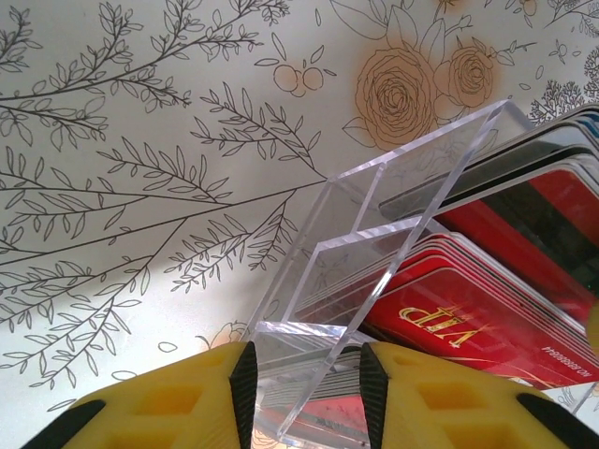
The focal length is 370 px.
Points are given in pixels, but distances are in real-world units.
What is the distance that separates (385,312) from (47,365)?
104 millimetres

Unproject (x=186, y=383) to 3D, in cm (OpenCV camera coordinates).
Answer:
(-2.3, 3.1, 7.1)

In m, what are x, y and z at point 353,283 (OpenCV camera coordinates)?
(0.013, 0.016, 0.097)

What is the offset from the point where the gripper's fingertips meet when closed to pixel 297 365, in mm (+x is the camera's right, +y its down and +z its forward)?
(-3, 7, 14)

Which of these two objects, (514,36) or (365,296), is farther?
(514,36)

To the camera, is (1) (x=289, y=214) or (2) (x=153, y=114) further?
(1) (x=289, y=214)

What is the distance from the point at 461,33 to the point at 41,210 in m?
0.173

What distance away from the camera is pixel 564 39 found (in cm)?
18.2

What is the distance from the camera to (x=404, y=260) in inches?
3.53

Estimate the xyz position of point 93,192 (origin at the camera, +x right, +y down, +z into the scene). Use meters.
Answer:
(-0.064, -0.010, 0.110)

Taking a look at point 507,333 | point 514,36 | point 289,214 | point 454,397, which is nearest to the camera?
point 454,397

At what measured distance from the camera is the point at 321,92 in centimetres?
13.5

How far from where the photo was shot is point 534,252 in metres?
0.091

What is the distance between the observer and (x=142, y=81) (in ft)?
0.368

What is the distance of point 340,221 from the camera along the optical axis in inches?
5.67

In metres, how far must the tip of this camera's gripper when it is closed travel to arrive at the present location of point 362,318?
0.018

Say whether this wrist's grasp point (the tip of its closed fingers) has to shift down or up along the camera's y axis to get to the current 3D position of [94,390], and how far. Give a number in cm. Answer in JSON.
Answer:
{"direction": "down", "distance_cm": 1.9}

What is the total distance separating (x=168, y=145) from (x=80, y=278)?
0.050m

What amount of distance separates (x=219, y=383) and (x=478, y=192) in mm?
69

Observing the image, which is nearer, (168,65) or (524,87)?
(168,65)

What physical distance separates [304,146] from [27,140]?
0.280 feet

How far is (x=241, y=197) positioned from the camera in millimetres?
128

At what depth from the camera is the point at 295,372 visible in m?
0.108

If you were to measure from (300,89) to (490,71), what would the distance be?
0.096 metres

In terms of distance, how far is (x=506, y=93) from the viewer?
0.171m

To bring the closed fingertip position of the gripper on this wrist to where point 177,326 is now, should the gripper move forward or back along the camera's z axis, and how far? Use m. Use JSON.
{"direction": "forward", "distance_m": 0.031}

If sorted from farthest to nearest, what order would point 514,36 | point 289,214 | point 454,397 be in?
point 514,36 → point 289,214 → point 454,397
